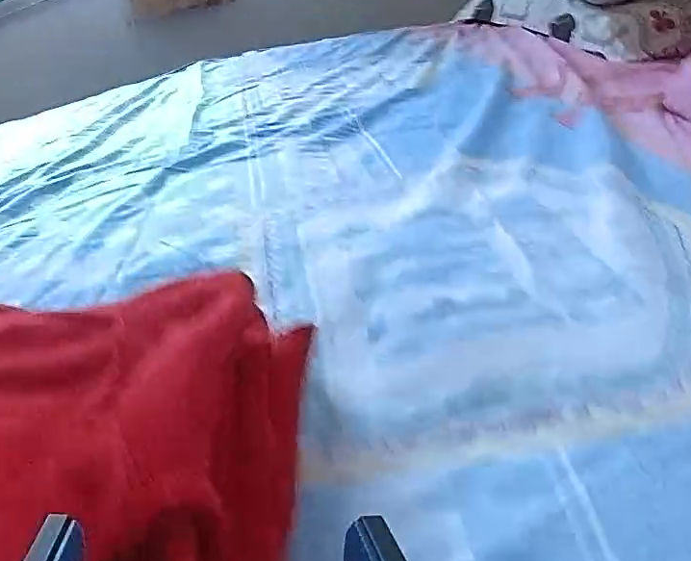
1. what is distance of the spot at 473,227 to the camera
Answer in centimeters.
39.8 centimeters
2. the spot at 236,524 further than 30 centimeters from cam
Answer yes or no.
no
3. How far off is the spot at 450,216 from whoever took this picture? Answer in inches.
16.3 inches
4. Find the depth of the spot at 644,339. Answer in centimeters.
28.1 centimeters
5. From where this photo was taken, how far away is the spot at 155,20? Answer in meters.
1.875 meters
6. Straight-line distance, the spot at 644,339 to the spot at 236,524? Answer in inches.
8.9 inches
